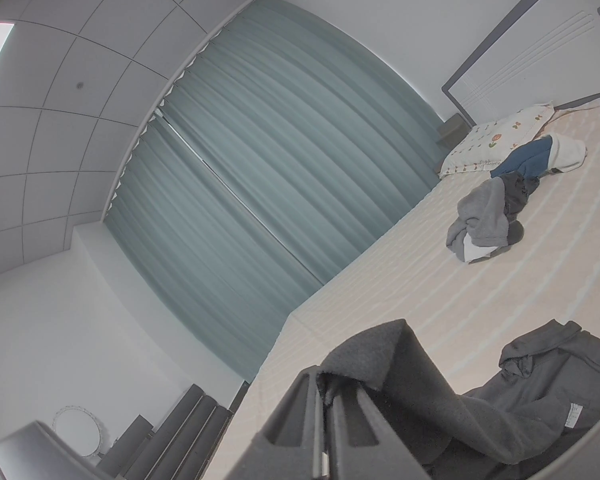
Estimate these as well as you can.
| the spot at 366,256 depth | 4.0 ft. |
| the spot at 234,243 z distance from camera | 6.1 ft. |
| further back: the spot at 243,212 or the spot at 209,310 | The spot at 209,310. |
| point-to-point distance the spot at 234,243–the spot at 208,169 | 2.4 ft. |
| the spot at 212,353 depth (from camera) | 7.1 ft. |
